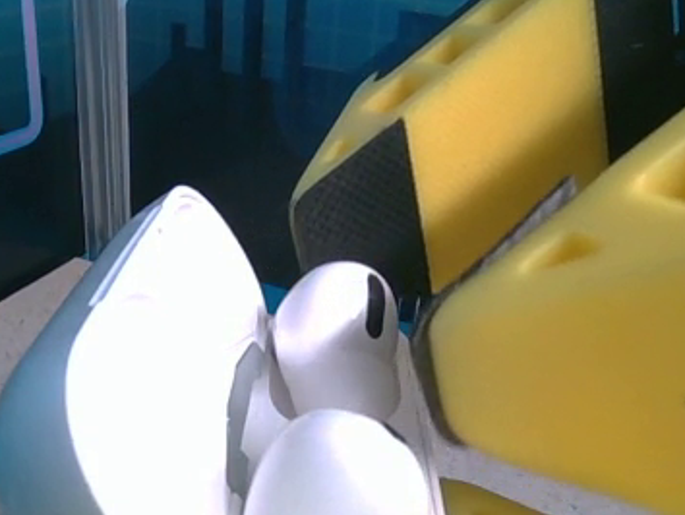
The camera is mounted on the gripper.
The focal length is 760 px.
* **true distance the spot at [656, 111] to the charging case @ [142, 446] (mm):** 108
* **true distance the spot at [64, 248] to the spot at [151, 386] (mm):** 805
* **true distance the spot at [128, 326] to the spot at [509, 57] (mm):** 77
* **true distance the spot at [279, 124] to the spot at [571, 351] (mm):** 697
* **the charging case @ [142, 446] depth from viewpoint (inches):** 2.1
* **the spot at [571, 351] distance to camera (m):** 0.062
